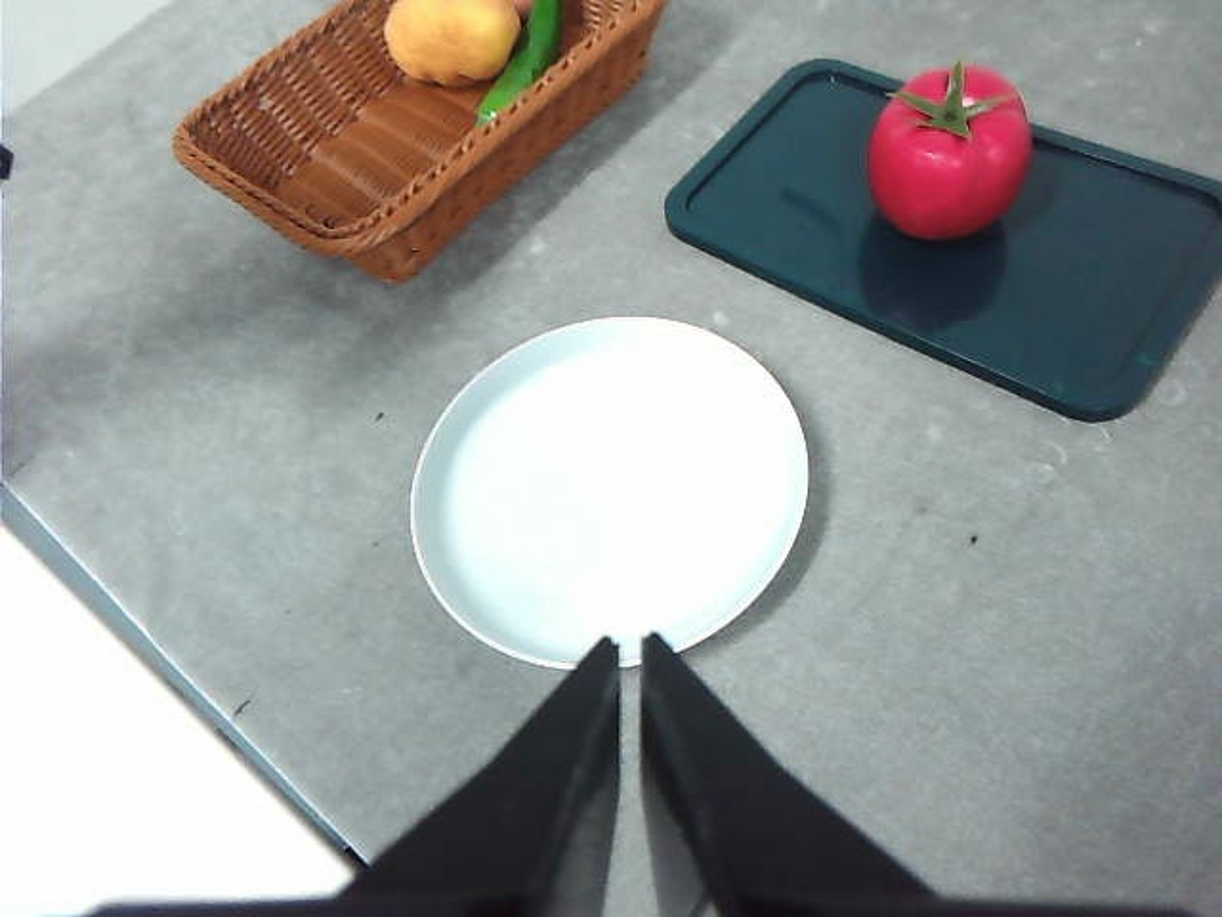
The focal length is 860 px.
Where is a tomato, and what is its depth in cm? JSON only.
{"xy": [949, 155], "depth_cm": 39.9}
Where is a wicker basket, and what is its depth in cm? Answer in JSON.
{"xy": [327, 172], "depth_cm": 57.0}
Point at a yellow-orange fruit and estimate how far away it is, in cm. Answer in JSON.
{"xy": [453, 35], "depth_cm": 52.2}
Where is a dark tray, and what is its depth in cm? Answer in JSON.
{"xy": [1070, 325], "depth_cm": 40.8}
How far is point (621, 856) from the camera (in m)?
0.33
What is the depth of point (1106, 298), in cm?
41.2
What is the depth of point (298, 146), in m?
0.57
